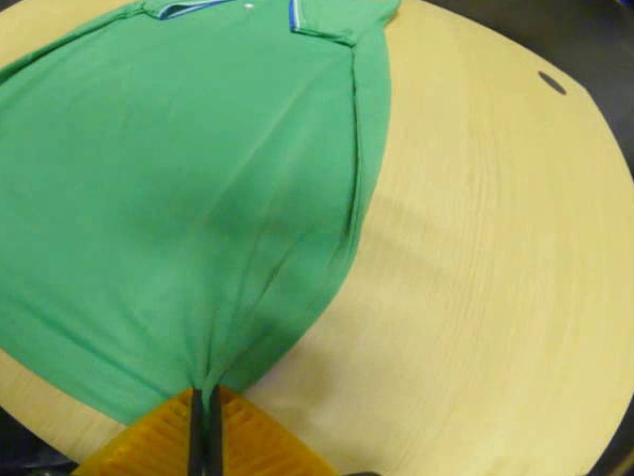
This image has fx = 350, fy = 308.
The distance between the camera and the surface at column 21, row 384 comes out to 11 centimetres.
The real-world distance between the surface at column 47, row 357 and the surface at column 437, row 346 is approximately 19 centimetres.
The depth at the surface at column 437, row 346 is 16 centimetres.
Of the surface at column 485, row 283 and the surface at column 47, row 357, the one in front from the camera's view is the surface at column 47, row 357.
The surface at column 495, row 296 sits 18 centimetres from the camera.
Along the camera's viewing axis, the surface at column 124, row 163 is 17 centimetres out.
